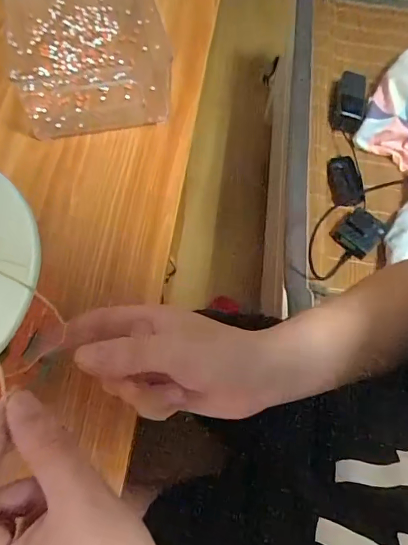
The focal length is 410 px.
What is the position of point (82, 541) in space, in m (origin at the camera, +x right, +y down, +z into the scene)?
(-0.049, 0.107, 0.160)

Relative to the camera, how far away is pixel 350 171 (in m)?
0.893

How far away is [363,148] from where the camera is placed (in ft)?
2.931

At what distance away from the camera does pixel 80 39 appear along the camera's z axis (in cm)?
48.5

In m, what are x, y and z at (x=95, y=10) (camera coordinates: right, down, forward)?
(-0.135, -0.327, 0.504)

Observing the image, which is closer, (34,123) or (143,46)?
(34,123)

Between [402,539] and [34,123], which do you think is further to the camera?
[34,123]

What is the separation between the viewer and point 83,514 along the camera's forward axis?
16.5 cm

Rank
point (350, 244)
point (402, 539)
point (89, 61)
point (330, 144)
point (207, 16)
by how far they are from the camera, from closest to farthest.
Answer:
point (402, 539)
point (89, 61)
point (207, 16)
point (350, 244)
point (330, 144)

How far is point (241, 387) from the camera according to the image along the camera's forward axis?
0.268 meters

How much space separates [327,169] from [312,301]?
1.030ft

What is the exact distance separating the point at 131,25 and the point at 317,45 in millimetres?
784

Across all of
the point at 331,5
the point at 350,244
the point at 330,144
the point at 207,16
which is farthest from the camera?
the point at 331,5

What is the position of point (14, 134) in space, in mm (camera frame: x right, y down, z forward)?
(-203, -147, 427)

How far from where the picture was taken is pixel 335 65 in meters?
1.172

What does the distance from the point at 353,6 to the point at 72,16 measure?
0.883m

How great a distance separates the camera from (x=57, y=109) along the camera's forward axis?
43.8 centimetres

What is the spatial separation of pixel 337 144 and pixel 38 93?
659mm

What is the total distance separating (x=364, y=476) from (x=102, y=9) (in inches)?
22.65

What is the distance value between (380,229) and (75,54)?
2.000 ft

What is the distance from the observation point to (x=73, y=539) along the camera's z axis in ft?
0.525

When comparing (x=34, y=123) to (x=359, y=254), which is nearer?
(x=34, y=123)

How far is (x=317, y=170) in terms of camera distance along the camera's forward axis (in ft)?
2.897
